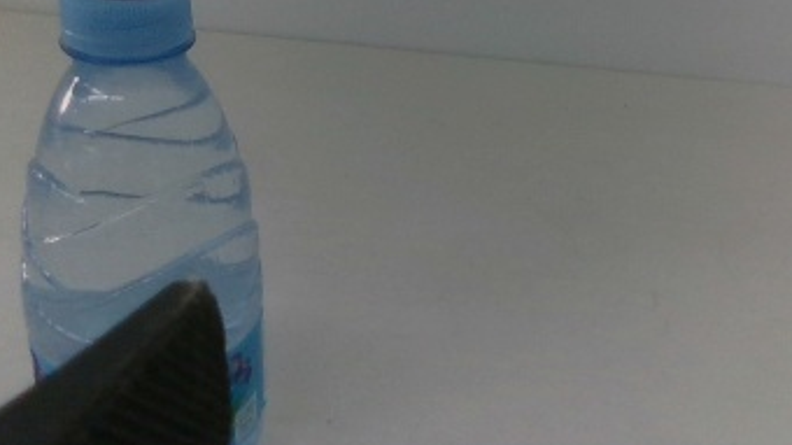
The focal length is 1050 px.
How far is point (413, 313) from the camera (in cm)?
42.0
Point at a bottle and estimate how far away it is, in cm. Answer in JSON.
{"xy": [138, 222], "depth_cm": 27.5}
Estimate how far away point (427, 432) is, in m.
0.361
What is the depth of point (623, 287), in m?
0.450
